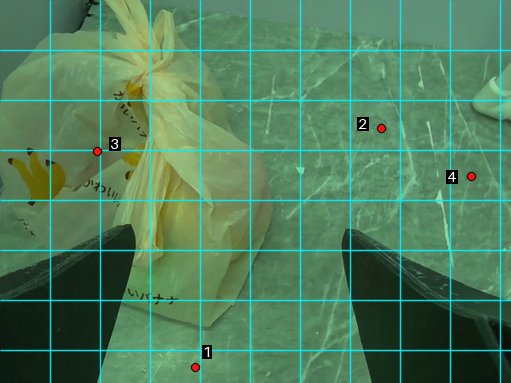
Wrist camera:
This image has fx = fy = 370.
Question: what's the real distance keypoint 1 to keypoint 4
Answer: Approximately 41.0 cm.

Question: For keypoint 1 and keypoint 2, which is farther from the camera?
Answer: Keypoint 2.

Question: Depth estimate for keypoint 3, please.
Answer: Approximately 34.5 cm.

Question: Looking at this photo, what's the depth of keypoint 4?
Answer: Approximately 47.7 cm.

